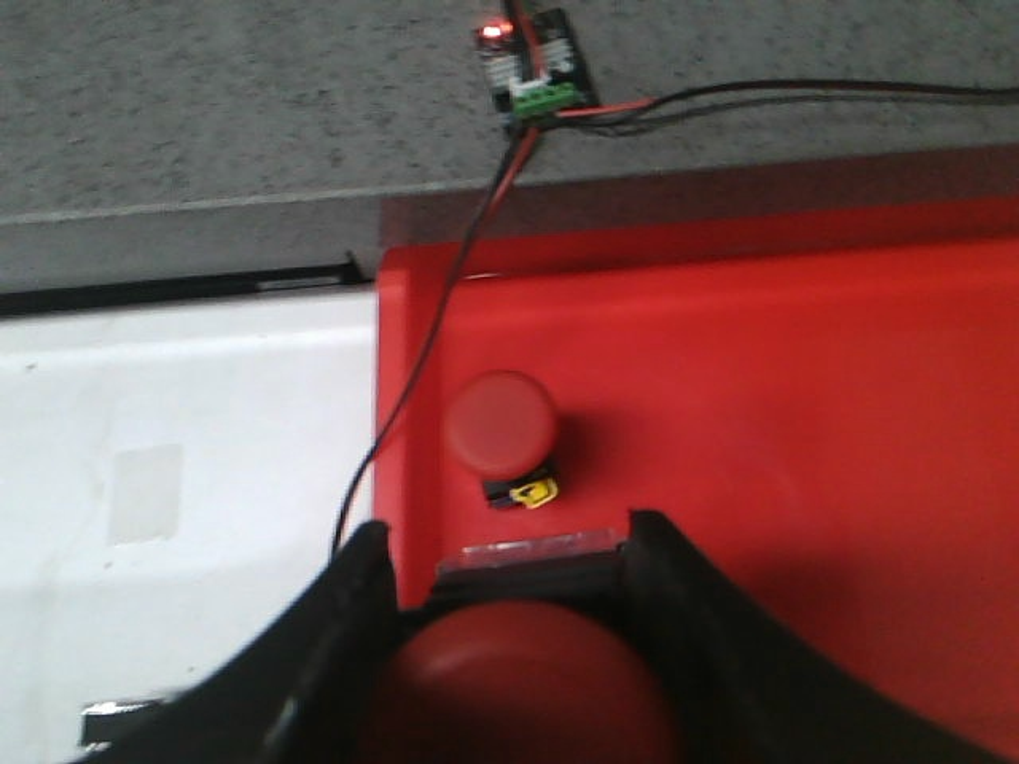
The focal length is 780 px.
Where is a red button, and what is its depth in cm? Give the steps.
Position in the image: (500, 420)
Edges: (464, 463), (542, 385)
Apparent size = √((542 − 464)² + (463 − 385)²) = 110 px
Physical size ≈ 3.7 cm
Distance from the camera = focal length × physical size / apparent size = 780 × 3.7 / 110 = 26.2 cm
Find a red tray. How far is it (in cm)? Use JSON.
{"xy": [790, 382], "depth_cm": 33.3}
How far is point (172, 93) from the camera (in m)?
0.30
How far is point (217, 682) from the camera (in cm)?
7.5
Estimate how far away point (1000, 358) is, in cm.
33.3
